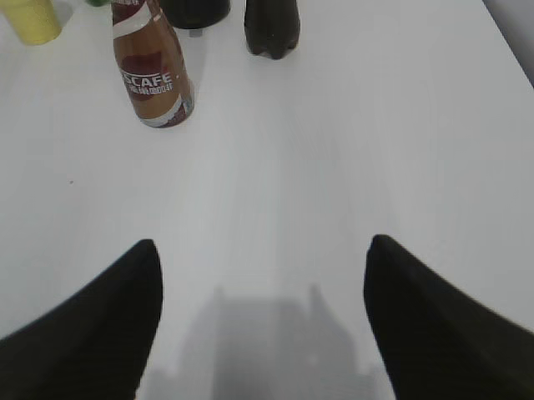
**Question:** hey which is nearer the gripper tips, the cola bottle at x=271, y=20 or the cup at x=32, y=18?
(1) the cola bottle
(2) the cup
**Answer:** 1

